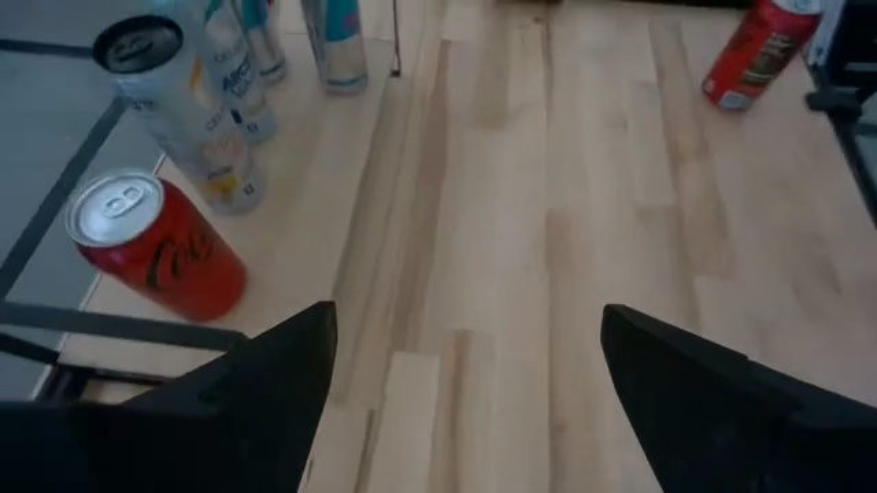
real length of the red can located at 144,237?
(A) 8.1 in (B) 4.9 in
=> B
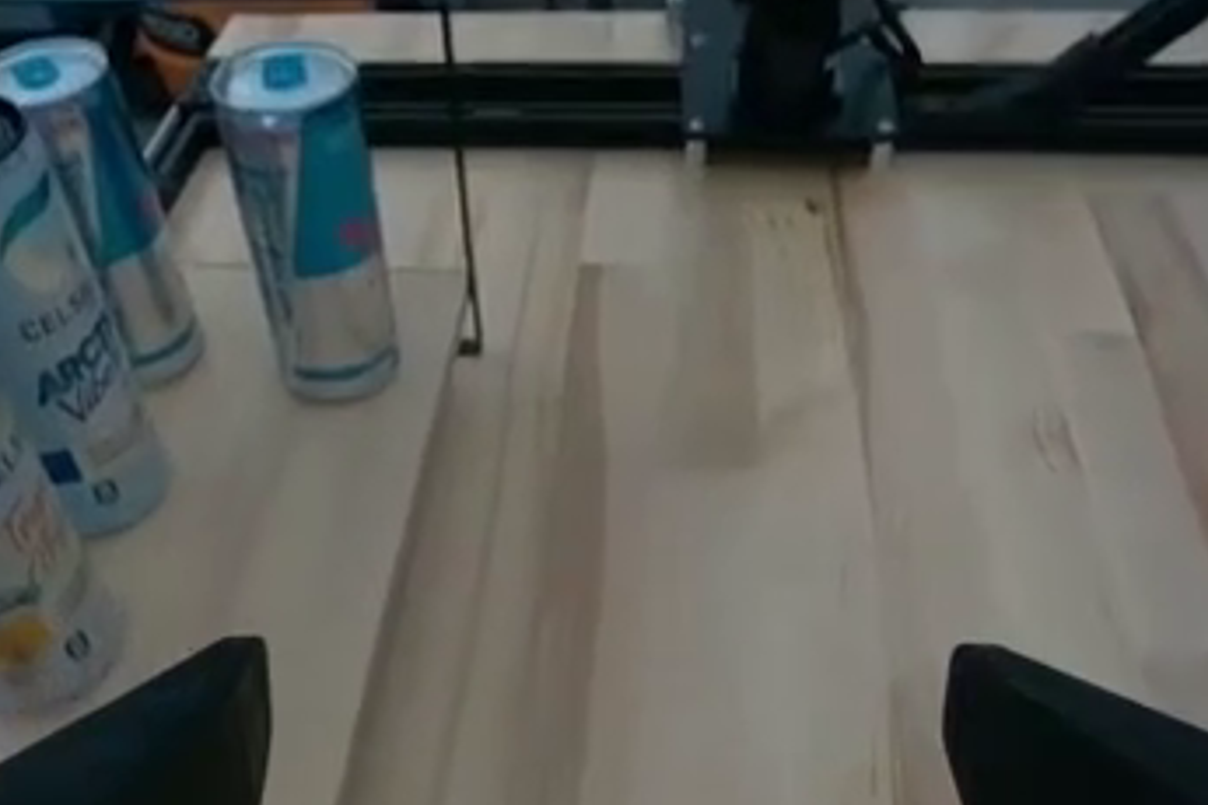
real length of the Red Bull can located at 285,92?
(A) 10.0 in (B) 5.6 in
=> B
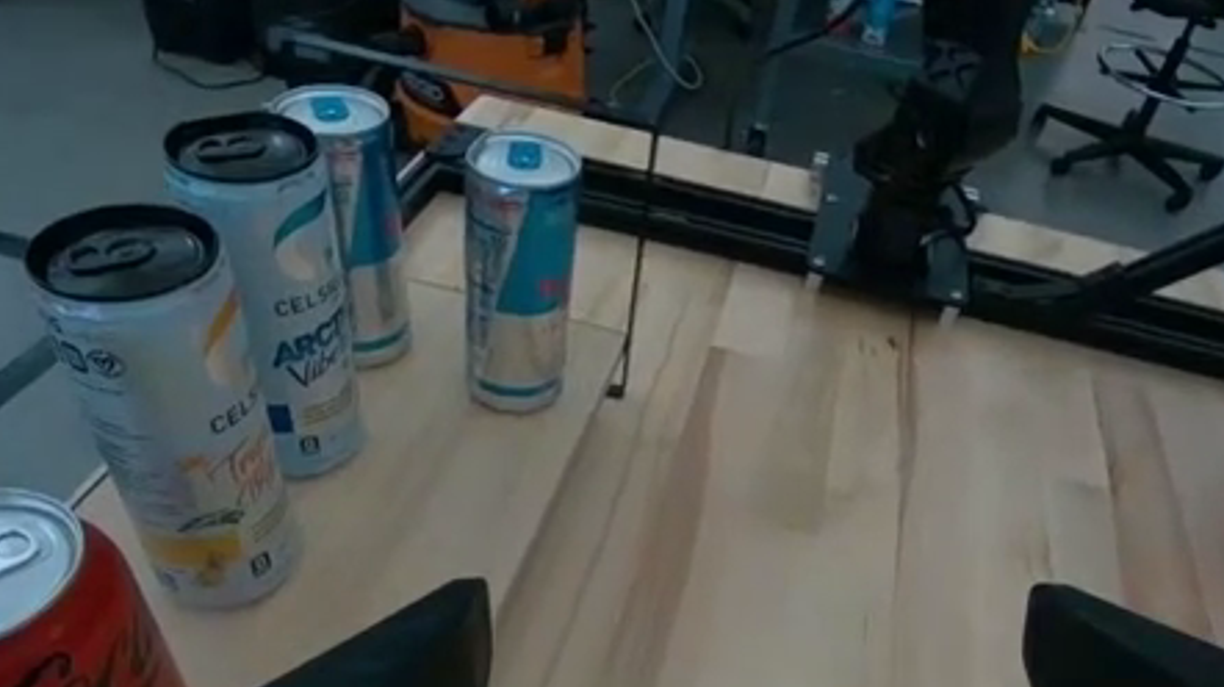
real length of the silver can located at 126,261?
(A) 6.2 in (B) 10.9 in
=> A
